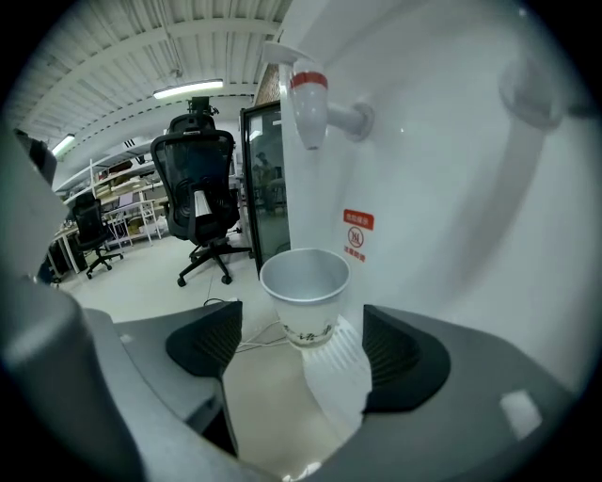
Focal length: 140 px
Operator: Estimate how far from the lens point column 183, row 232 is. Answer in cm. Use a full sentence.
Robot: Seen from the camera, point column 183, row 232 lies at a depth of 74.5 cm.
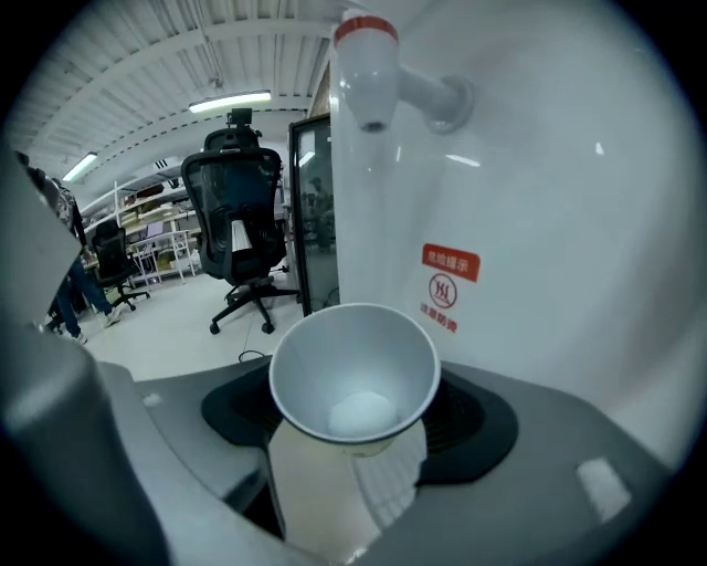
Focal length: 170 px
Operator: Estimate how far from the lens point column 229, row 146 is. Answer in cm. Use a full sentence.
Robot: Seen from the camera, point column 229, row 146 lies at a depth of 53.9 cm.
